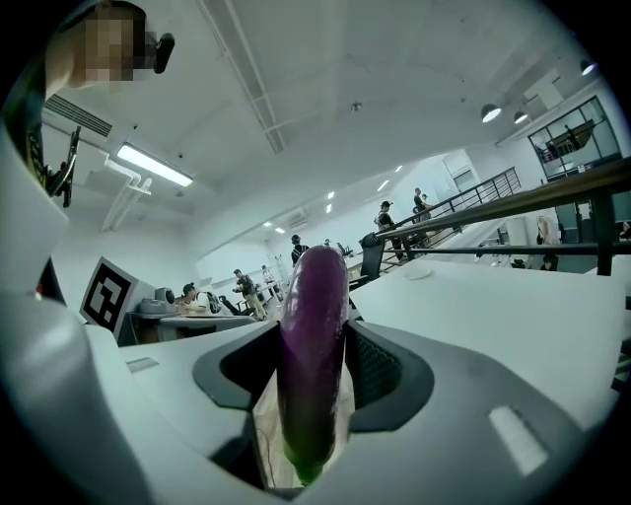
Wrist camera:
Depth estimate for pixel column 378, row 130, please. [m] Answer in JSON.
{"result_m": 2.63}
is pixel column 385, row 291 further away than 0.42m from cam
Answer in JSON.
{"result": true}
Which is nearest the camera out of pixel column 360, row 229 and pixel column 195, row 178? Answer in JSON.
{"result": "pixel column 195, row 178"}
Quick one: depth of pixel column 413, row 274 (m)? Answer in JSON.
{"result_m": 0.82}
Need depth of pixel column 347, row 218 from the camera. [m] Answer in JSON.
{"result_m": 5.66}
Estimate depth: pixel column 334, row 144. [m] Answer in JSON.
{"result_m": 2.74}
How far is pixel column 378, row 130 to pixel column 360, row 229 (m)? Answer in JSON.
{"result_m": 3.59}
